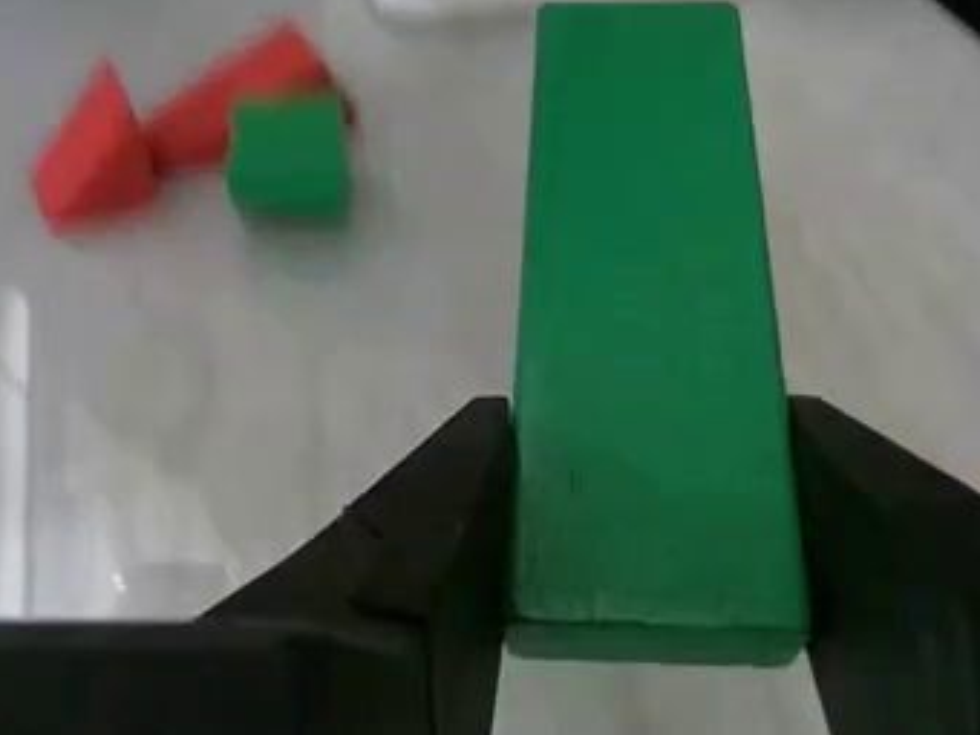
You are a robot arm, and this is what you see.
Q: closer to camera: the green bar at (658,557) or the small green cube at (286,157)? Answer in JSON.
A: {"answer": "green bar"}
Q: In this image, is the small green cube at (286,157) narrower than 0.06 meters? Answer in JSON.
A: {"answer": true}
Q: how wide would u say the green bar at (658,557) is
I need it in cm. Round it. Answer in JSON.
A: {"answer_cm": 3}
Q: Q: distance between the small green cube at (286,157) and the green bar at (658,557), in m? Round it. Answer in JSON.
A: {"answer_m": 0.18}
